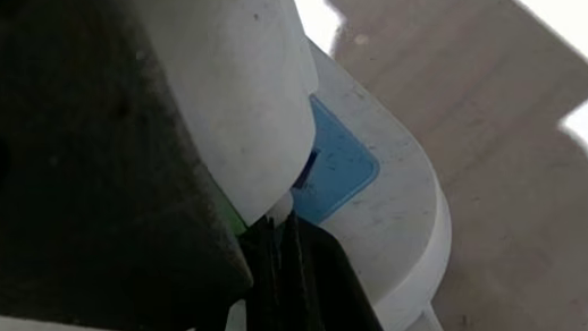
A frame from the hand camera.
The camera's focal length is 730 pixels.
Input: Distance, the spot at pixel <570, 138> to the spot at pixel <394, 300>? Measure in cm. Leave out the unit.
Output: 7.0
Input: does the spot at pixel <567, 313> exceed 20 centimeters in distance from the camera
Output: no
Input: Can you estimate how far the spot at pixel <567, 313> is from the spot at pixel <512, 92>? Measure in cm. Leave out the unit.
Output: 5.4
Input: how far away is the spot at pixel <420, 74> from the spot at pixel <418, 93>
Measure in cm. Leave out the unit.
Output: 0.5
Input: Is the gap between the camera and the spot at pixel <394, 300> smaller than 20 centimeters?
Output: yes
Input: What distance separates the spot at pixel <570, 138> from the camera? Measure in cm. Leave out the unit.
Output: 17.1
